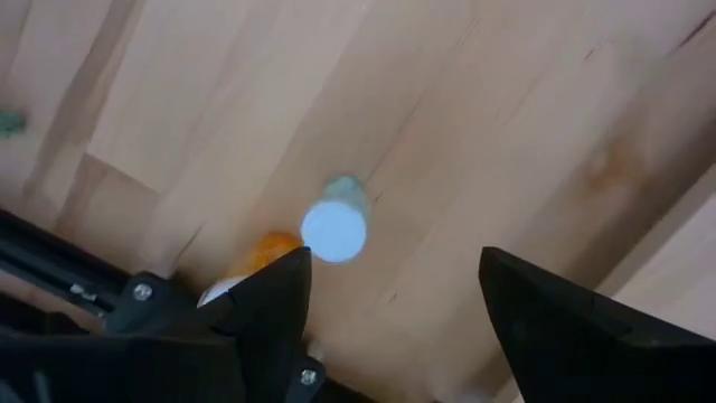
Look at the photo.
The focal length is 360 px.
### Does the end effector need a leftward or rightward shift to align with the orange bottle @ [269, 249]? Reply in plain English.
I'd say left.

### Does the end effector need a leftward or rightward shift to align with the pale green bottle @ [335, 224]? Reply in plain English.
I'd say left.

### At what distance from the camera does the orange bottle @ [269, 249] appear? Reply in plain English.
The orange bottle @ [269, 249] sits about 202 mm away.

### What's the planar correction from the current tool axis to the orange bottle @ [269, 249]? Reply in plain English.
In the gripper's own frame, pointing the fingers straight at the orange bottle @ [269, 249] calls for a shift of 62 mm left and 37 mm down.

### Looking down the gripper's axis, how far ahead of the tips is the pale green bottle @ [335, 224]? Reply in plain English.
42 mm forward.

